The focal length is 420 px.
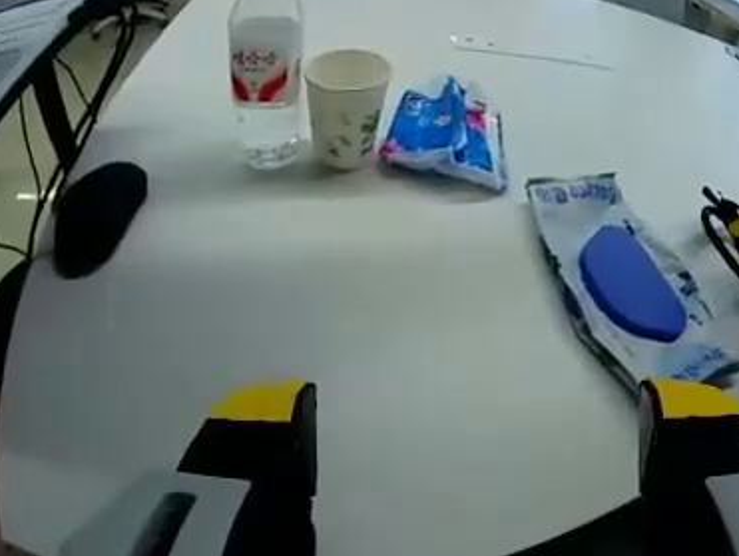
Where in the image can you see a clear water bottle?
(263, 46)

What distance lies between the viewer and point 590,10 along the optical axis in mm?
819

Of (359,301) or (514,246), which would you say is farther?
(514,246)

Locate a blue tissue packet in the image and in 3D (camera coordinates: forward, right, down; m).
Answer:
(447, 132), at (0.351, 0.066, -0.128)

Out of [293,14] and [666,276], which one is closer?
[293,14]

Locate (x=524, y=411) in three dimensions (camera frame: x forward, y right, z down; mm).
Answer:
(221, 83, 79)

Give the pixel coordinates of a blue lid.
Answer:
(622,276)

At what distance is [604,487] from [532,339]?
0.344ft

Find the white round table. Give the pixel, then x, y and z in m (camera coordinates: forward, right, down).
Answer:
(427,305), at (0.263, 0.036, 0.018)

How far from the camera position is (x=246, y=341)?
0.787ft

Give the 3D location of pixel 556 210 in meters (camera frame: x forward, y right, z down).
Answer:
(0.302, 0.146, -0.051)

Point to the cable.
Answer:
(738, 242)

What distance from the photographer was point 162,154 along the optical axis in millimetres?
333

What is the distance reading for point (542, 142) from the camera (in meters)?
0.387

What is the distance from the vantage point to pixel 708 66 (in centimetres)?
71.7

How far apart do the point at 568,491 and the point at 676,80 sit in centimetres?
79.9

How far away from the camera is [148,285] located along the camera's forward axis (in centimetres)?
25.5

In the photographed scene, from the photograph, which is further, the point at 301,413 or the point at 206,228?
the point at 206,228

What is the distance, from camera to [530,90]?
1.504ft

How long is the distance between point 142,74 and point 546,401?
53.1 centimetres

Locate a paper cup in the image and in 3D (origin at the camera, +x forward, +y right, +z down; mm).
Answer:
[345, 106], at (284, -21, -120)

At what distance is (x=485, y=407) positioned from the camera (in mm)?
222

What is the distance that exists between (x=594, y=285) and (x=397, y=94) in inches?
11.28
